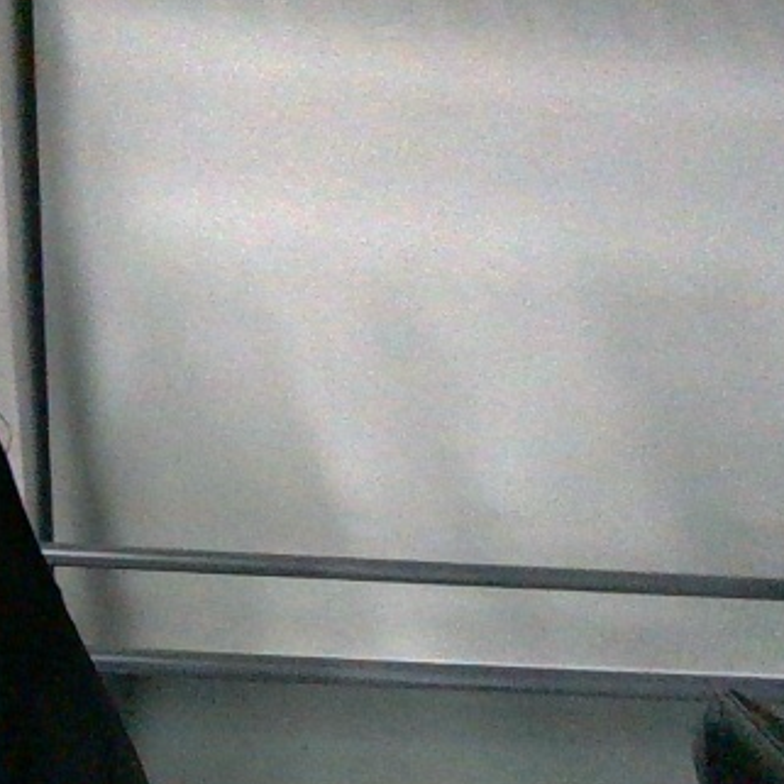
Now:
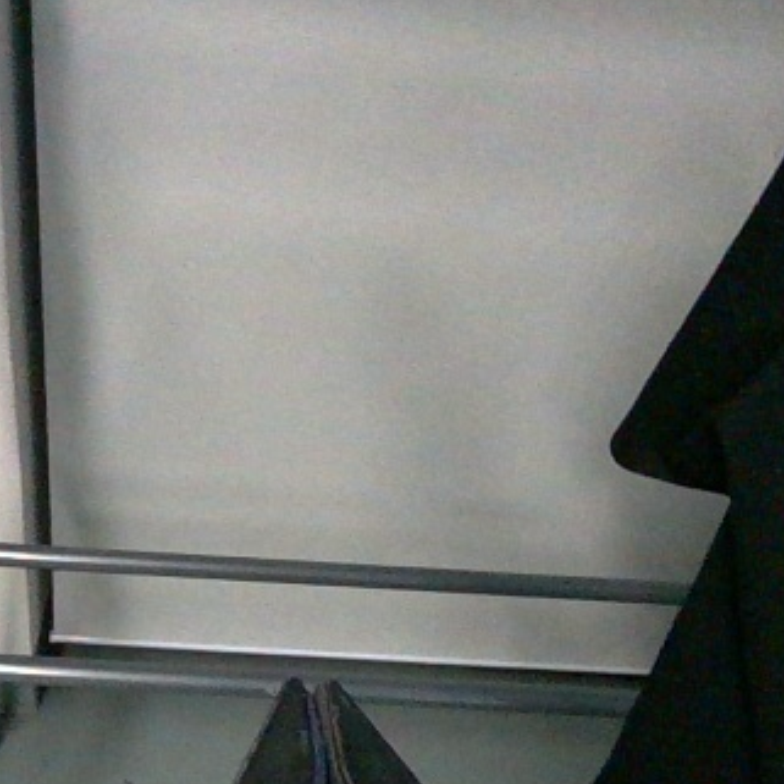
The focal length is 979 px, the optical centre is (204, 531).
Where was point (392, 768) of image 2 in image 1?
on the gripper
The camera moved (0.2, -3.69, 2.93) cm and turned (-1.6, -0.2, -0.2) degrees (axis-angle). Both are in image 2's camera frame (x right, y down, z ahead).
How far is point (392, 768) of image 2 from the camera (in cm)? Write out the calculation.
In image 1: it moves with the camera, so can't triangulate
Depth ~ 8.5 cm
